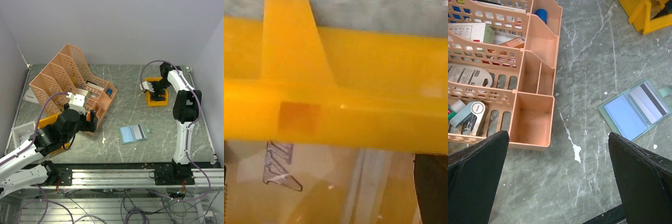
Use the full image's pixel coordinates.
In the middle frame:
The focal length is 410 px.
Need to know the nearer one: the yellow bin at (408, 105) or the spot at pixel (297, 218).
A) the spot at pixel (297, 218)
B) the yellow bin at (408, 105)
B
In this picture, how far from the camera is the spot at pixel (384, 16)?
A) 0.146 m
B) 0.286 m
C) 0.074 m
A
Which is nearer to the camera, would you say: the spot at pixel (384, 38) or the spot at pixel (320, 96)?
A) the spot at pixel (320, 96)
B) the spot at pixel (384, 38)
A
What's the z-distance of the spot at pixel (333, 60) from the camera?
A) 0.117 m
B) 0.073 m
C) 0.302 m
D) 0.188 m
A
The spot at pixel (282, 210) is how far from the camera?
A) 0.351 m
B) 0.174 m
B
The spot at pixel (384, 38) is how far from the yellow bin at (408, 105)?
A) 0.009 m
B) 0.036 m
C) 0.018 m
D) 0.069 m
D
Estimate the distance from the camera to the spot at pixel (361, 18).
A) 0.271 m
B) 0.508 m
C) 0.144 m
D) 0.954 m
C
